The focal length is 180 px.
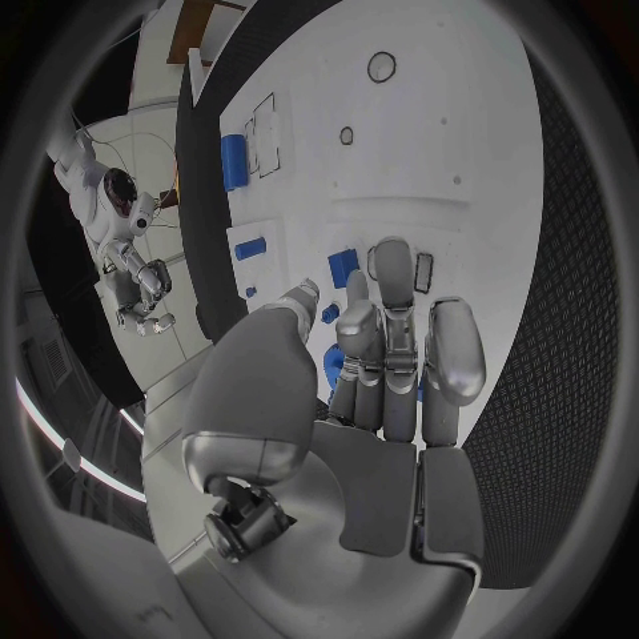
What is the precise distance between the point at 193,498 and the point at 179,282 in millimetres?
1379

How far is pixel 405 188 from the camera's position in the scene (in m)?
0.099

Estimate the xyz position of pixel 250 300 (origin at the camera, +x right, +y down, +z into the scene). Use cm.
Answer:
(-11.9, -3.0, 29.0)

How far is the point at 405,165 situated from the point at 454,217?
1.61 inches

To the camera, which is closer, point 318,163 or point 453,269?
point 453,269

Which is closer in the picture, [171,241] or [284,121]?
[284,121]

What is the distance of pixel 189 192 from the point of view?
18.88 inches

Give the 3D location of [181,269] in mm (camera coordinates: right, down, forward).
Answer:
(-1197, -364, 1254)

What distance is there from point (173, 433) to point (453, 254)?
6.984 ft

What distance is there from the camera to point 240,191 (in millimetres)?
229

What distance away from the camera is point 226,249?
0.343 meters

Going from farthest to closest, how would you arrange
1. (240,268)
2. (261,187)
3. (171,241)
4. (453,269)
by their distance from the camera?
(171,241)
(240,268)
(261,187)
(453,269)

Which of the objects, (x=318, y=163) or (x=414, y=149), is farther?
(x=318, y=163)

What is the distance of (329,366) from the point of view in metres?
0.202

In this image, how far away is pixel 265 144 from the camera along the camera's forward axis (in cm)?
14.7

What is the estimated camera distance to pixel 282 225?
191mm

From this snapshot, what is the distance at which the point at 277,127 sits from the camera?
0.436ft

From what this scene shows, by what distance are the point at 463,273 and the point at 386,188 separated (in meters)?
0.069

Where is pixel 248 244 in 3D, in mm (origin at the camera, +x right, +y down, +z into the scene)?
(-84, -72, 191)

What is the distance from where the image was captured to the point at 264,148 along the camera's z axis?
0.490 feet

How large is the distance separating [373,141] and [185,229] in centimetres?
97.2

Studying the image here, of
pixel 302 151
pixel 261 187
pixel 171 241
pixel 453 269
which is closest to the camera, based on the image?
pixel 453 269

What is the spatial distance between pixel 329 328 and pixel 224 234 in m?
0.290
